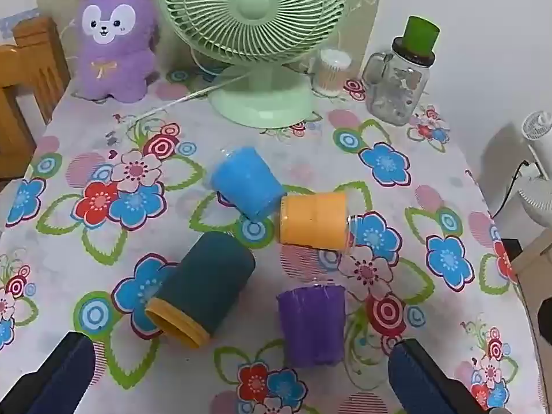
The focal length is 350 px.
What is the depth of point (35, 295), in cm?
36.1
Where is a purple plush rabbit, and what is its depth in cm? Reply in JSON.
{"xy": [115, 62], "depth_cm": 48.6}
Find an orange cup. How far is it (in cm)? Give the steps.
Location: (314, 220)
Edge pixels: (280, 221), (347, 221)
Size in pixels = 347 - 280 = 67 px
True size ≈ 7.3 cm
Depth = focal length · true size / size in pixels = 350 · 7.3 / 67 = 38.1 cm
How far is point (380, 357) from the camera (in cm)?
34.7
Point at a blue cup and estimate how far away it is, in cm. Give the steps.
Location: (243, 179)
Edge pixels: (223, 159), (278, 206)
Size in pixels = √((278 - 223)² + (206 - 159)²) = 72 px
True size ≈ 8.2 cm
Depth = focal length · true size / size in pixels = 350 · 8.2 / 72 = 39.9 cm
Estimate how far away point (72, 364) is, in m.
0.094
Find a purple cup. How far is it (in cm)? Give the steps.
Location: (311, 311)
Edge pixels: (281, 328), (344, 322)
Size in pixels = √((344 - 281)² + (328 - 322)²) = 63 px
True size ≈ 5.9 cm
Depth = focal length · true size / size in pixels = 350 · 5.9 / 63 = 32.8 cm
